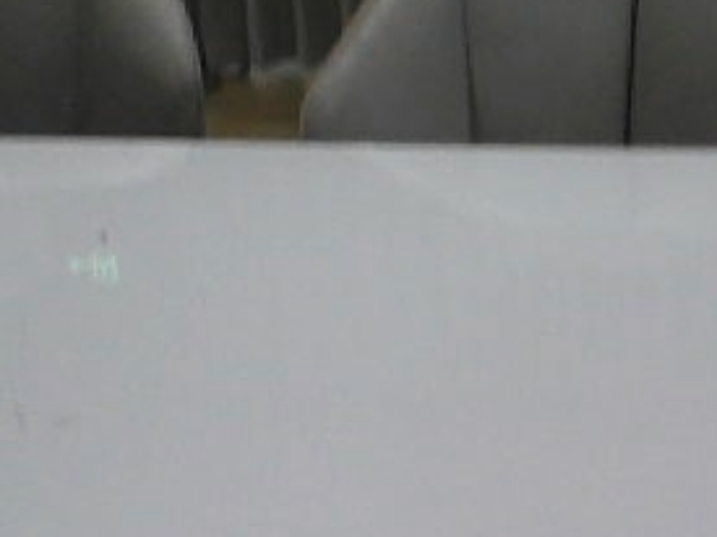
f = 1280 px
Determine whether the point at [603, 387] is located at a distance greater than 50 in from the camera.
No

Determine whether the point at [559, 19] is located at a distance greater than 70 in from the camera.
No

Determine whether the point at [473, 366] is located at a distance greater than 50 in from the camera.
No

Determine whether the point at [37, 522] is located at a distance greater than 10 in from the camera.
Yes

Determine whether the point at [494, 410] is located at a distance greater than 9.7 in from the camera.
Yes

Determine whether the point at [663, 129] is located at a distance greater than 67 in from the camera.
No

